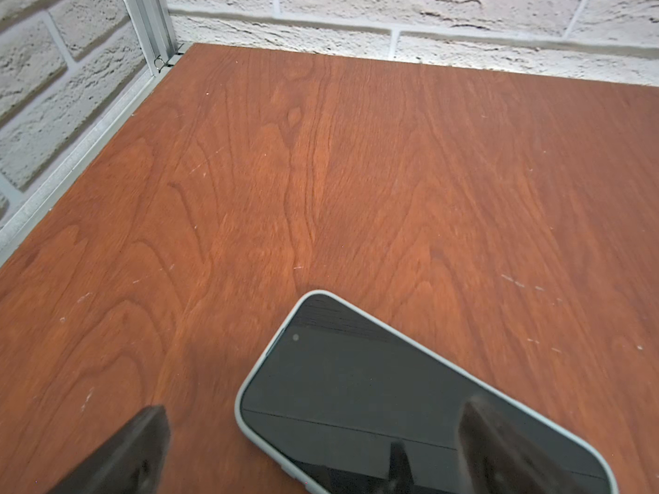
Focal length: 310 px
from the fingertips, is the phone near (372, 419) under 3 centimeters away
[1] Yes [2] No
[2]
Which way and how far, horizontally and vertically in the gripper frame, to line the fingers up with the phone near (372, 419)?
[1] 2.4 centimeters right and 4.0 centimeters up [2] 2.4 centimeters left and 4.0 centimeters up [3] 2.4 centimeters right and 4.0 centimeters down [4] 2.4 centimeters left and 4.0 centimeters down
[3]
